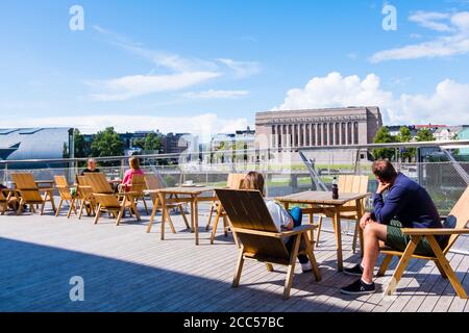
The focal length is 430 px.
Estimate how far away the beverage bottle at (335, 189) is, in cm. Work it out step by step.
Edges: (334, 176), (335, 199)
True size ≈ 26.8 cm
Size in pixels = √((335 - 334)² + (199 - 176)²) = 23 px
Depth = focal length × true size / size in pixels = 430 × 26.8 / 23 = 501.0 cm
